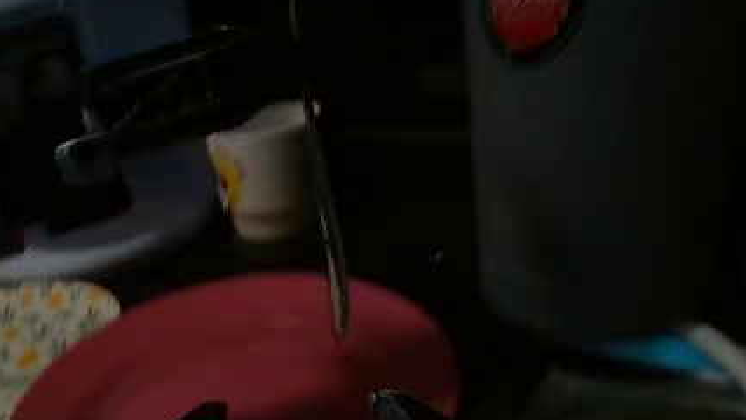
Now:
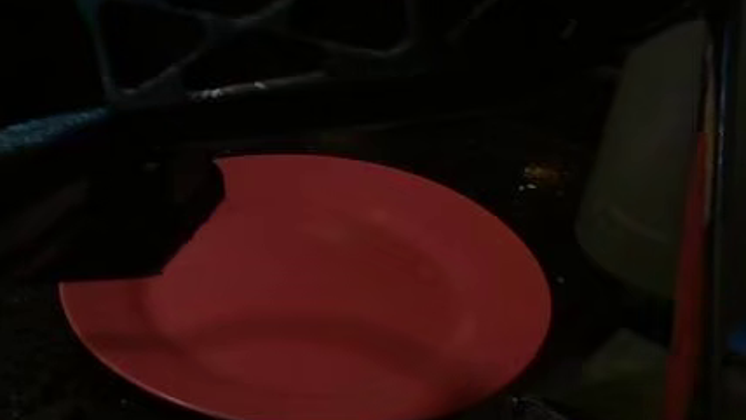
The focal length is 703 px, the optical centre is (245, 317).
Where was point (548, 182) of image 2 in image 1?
[443, 252]
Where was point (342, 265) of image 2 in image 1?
[258, 381]
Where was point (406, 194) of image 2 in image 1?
[308, 299]
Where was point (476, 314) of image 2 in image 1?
hidden
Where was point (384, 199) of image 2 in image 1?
[288, 308]
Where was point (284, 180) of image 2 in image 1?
[195, 313]
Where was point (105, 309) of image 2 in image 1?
out of view
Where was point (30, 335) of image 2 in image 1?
out of view
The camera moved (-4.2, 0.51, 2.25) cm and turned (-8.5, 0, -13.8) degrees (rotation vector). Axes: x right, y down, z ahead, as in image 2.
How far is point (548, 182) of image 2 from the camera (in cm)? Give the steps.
Match in image 1: (443, 252)
Lens distortion: small
With the camera's turn undone = (443, 252) rotated by (8.5, 0, 13.8) degrees = (470, 196)
Disparity in x = 470 - 548 = -78 px
Pixels from centre = 470 - 245 = 225 px
Depth = (focal length * move right - pixels from centre * move ahead) / disparity = (703 * (-4.2) - 225 * 2.25) / (-78) = (-2952.6 - 506.25) / (-78) = -3458.85 / (-78) = 44.3 cm
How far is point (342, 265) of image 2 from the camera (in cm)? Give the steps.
Match in image 1: (258, 381)
Lens distortion: small
With the camera's turn undone = (258, 381) rotated by (8.5, 0, 13.8) degrees = (255, 279)
Disparity in x = 255 - 342 = -87 px
Pixels from centre = 255 - 245 = 10 px
Depth = (focal length * move right - pixels from centre * move ahead) / disparity = (703 * (-4.2) - 10 * 2.25) / (-87) = (-2952.6 - 22.5) / (-87) = -2975.1 / (-87) = 34.2 cm
